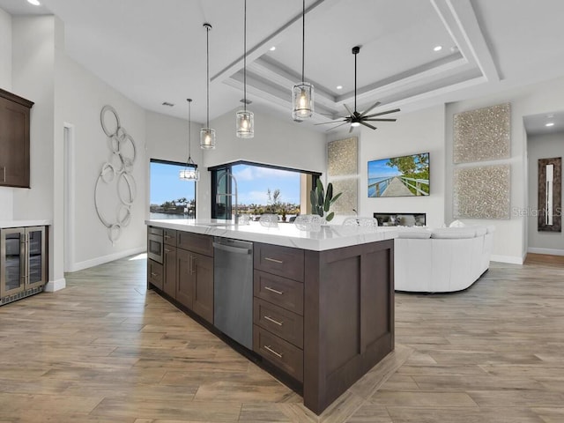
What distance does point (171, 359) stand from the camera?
1889 millimetres

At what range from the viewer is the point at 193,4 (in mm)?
3086

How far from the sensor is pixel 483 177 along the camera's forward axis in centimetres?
564

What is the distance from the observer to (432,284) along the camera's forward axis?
3.38 m

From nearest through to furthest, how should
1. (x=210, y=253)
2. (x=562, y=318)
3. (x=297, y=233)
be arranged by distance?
(x=297, y=233), (x=210, y=253), (x=562, y=318)

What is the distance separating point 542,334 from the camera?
2299 millimetres

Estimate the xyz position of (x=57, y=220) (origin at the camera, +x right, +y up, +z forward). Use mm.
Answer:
(-2790, -115, 3549)

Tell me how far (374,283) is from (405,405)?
64cm

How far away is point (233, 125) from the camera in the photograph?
20.7 feet

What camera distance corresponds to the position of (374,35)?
4055 millimetres

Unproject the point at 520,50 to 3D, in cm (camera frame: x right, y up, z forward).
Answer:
(343, 232, 411)

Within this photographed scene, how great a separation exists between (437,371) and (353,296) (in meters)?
0.77

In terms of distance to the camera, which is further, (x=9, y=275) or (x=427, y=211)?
(x=427, y=211)

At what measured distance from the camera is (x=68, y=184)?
176 inches

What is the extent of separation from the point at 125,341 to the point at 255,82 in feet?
15.4

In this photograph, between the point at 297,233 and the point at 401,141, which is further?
the point at 401,141

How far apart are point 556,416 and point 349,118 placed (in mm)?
4337

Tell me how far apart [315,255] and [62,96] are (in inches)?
162

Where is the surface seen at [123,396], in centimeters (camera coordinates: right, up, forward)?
(-84, -98, 152)

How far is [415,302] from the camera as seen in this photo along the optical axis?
3.14m

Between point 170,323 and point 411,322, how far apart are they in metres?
2.15

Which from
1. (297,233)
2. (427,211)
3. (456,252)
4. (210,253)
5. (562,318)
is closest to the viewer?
(297,233)

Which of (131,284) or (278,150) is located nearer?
(131,284)
